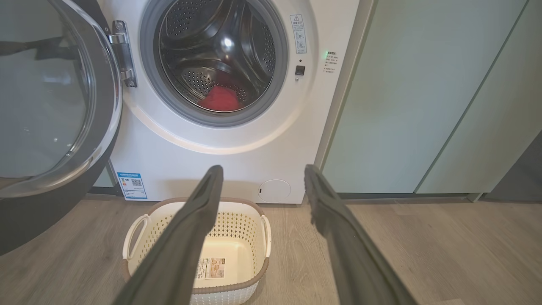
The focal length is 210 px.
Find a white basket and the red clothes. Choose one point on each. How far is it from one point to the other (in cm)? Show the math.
White basket: at (139, 224), depth ~ 49.0 cm
Red clothes: at (218, 98), depth ~ 54.5 cm
Gap across the image ~ 35.9 cm
Depth gap = 54.5 - 49.0 = 5.5 cm
Straight-line distance = sqrt(gap across the image**2 + depth gap**2) = sqrt(35.9**2 + 5.5**2) = 36.3 cm
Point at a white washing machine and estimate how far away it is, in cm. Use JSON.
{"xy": [237, 140], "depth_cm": 60.9}
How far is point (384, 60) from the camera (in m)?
0.512
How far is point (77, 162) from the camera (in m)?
0.304
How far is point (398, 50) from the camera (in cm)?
50.3
